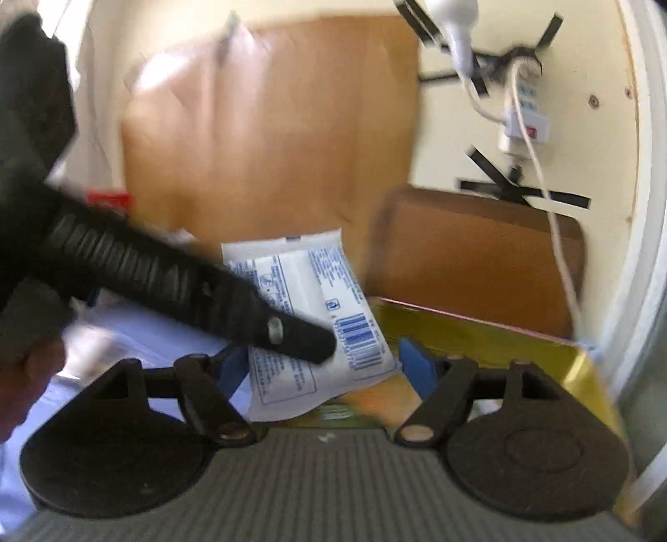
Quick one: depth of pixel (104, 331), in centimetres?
33.7 centimetres.
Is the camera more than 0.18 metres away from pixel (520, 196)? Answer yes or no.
Yes.
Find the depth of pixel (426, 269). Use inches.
16.8 inches.
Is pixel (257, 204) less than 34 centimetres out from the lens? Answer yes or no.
No.
